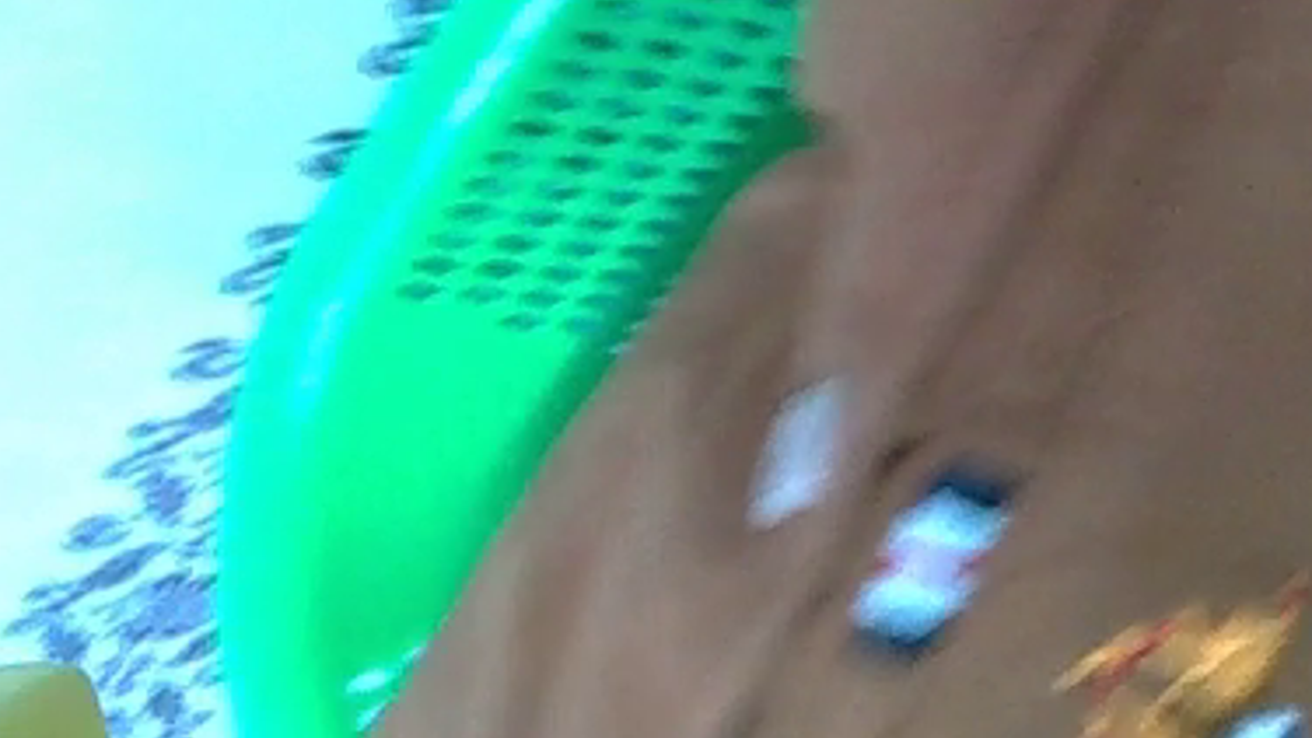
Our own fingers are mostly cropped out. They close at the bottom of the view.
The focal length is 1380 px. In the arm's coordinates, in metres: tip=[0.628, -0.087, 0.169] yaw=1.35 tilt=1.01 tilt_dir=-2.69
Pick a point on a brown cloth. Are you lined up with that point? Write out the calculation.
Brown cloth: pixel (1229, 26)
Where the gripper would land if lowered straight down: (1175, 693)
Error right in the picture ≈ 0.015 m
Error up in the picture ≈ 0.063 m
Picture right, in the arm's axes = (cos(yaw), sin(yaw)) = (cos(1.35), sin(1.35)) = (0.219, 0.976)
Picture up, in the arm's axes = (-sin(yaw), cos(yaw)) = (-0.976, 0.219)
Move = error right · picture right + error up · picture up = 0.015 · (0.219, 0.976) + 0.063 · (-0.976, 0.219) = (-0.058, 0.028) m
Goal = tip + move = (0.628, -0.087) + (-0.058, 0.028) = (0.570, -0.059) m
Distance to move = √((-0.058)² + 0.028²) = 0.064 m
Lined up (within 0.02 m)? 0.064 ≥ 0.02, so no
